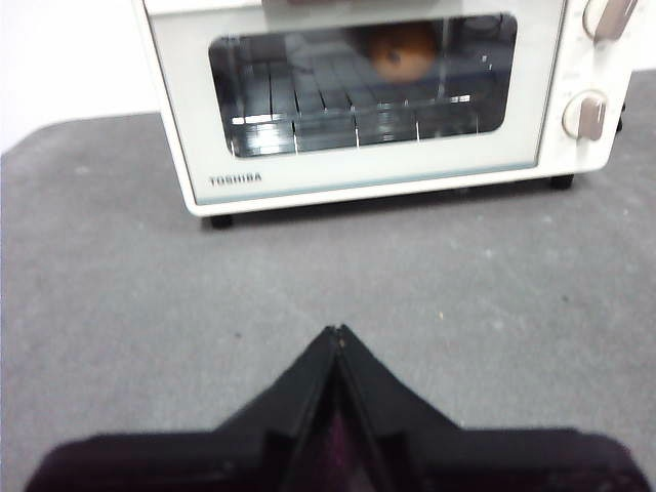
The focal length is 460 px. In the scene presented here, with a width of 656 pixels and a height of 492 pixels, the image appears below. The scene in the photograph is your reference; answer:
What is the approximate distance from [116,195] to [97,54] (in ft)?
1.06

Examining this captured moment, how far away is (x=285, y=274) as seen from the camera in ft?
1.17

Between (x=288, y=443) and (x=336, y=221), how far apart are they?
1.151 ft

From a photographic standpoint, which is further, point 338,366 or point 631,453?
point 631,453

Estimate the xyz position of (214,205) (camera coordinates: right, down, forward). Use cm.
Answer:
(-10.0, -3.4, 38.7)

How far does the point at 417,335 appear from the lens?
29.4cm

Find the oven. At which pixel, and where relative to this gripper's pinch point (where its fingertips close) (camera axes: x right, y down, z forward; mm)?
(359,165), offset (19, -97, 264)

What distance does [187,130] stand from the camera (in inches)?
13.96

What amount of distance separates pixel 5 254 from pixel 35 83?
411 millimetres

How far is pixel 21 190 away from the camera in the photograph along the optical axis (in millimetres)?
519

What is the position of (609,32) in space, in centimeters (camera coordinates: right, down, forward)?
(19.6, -15.4, 33.4)

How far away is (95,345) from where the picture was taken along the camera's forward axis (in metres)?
0.31

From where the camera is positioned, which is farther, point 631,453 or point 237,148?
point 237,148

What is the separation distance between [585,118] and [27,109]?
756mm

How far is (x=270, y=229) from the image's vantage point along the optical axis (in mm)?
414

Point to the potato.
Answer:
(402, 52)

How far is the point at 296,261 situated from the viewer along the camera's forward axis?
0.37 meters

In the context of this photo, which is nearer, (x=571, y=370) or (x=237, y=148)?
(x=571, y=370)

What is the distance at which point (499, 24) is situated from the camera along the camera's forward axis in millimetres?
339
